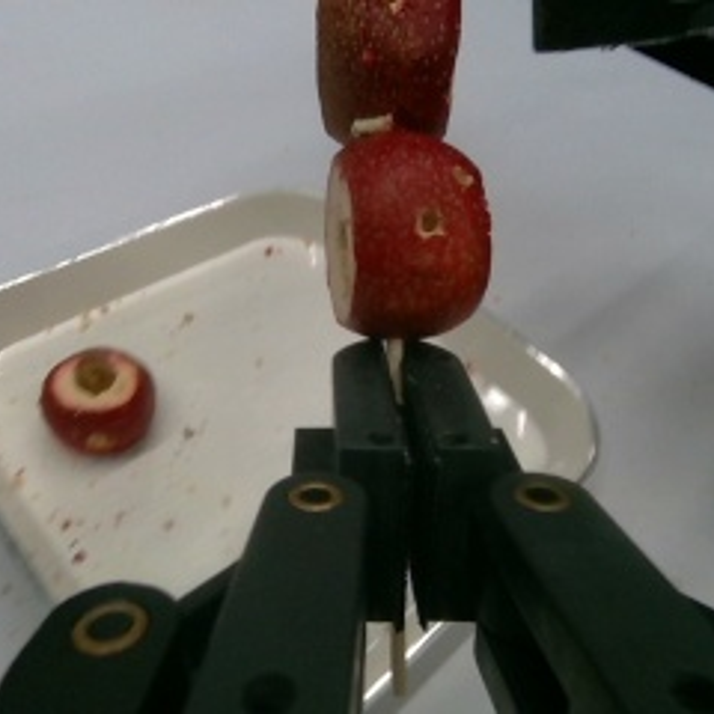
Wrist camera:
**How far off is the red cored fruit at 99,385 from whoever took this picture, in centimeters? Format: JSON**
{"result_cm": 17.0}

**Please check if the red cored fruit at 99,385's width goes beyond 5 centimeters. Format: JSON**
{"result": false}

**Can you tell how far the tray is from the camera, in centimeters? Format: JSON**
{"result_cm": 22.1}

